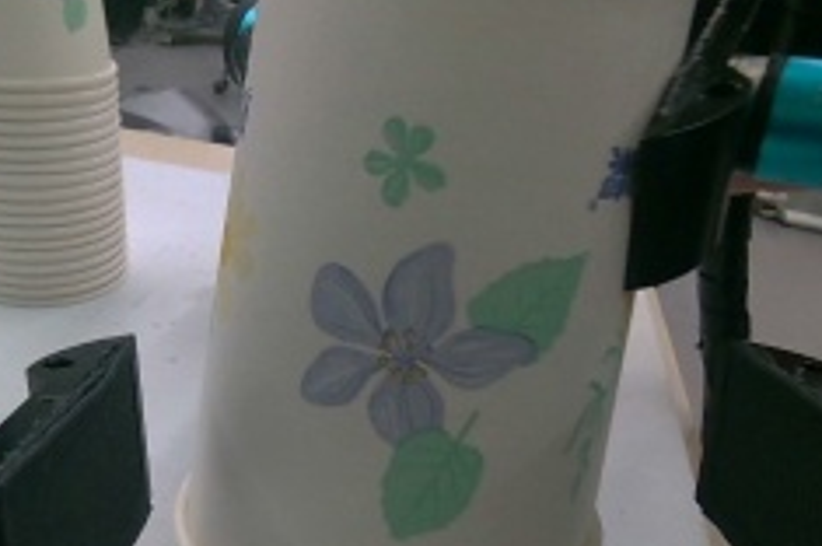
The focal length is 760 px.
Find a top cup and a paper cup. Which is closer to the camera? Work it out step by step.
Top cup: at (19, 29), depth ≈ 27.6 cm
Paper cup: at (390, 519), depth ≈ 10.0 cm
Comparison: 10.0 < 27.6
Closer: paper cup
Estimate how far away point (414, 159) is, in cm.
8.6
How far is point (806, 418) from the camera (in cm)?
8.3
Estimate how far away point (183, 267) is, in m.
0.377
